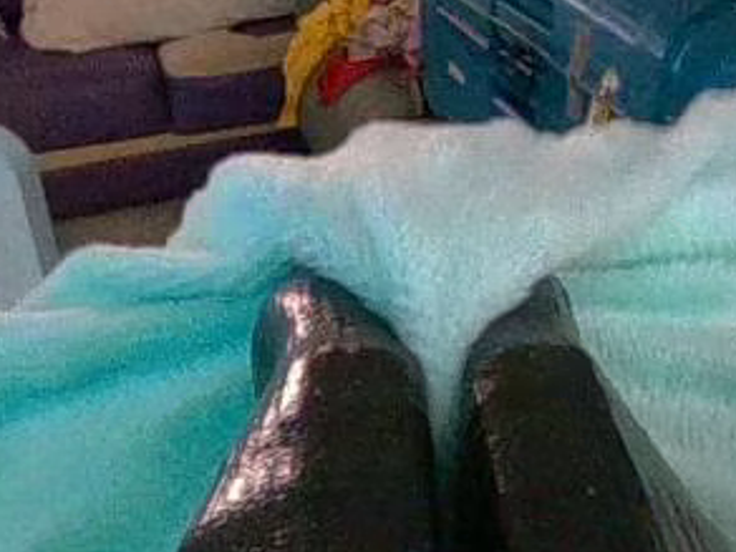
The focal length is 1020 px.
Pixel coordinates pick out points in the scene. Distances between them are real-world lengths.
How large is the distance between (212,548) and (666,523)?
2.8 centimetres

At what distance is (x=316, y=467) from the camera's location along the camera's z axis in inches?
2.60

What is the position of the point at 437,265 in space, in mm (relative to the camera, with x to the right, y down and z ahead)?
(6, -1, 88)

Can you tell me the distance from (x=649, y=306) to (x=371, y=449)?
0.186 ft

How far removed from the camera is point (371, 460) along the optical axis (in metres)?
0.067

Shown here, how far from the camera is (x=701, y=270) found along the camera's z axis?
0.387ft

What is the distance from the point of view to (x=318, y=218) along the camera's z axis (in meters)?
0.099

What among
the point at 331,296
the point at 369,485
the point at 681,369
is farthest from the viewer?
the point at 681,369

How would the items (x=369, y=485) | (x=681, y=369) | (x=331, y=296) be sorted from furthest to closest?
(x=681, y=369), (x=331, y=296), (x=369, y=485)

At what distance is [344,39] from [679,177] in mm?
1358

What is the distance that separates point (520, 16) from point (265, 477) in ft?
2.933

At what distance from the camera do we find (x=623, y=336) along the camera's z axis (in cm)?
11.1

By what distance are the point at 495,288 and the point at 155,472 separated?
0.041 meters

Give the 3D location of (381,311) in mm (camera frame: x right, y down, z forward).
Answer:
(1, 3, 87)

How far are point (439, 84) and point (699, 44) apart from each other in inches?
18.67

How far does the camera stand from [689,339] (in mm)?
113

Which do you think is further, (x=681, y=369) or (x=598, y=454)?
(x=681, y=369)

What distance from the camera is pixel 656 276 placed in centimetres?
11.6

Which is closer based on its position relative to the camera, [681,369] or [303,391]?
[303,391]

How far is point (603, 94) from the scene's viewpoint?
0.788 meters

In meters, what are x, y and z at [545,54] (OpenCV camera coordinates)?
(0.153, -0.192, 0.877)

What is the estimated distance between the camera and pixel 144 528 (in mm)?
101
